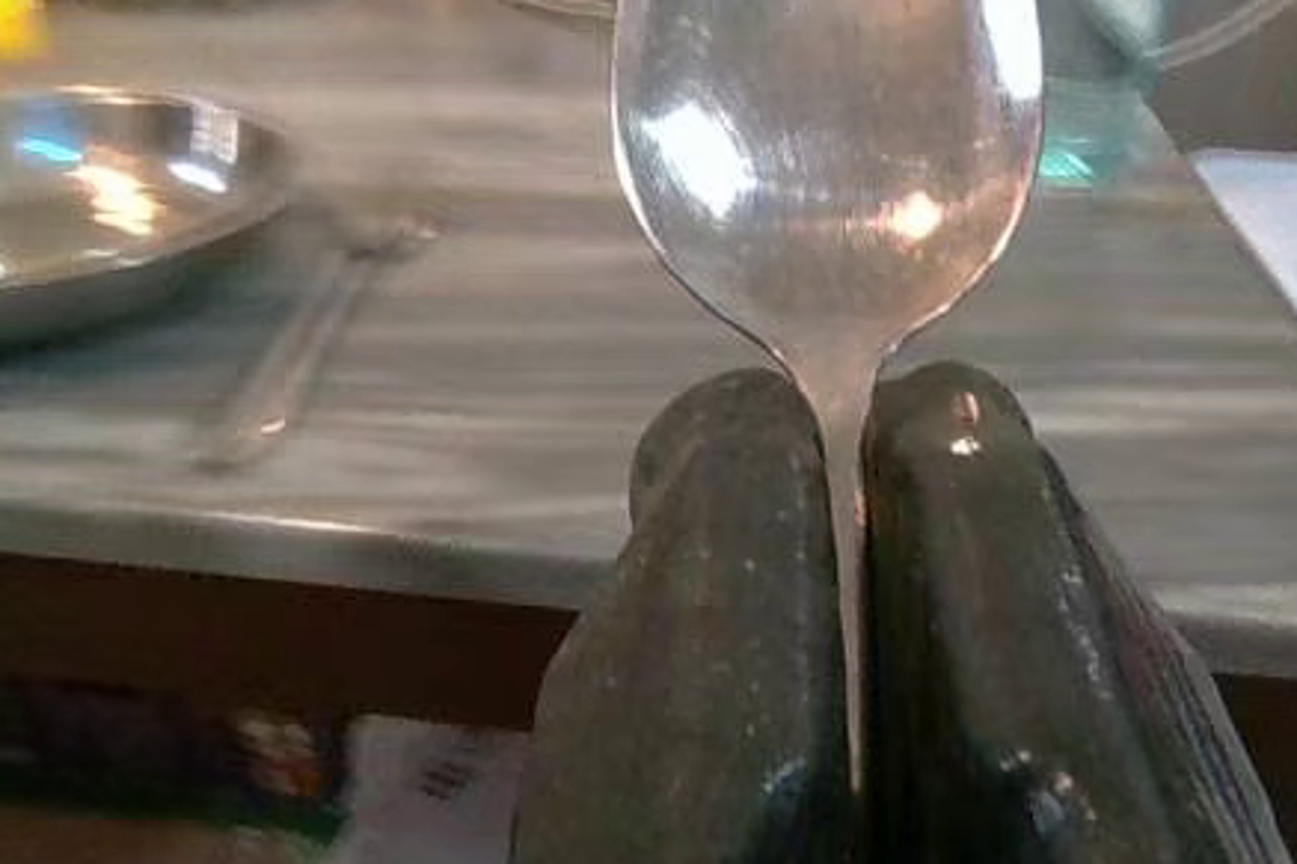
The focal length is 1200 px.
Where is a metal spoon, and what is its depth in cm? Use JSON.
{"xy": [832, 37], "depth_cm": 11.1}
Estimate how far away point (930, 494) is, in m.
0.073
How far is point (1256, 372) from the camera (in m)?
0.329
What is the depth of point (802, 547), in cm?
6.9
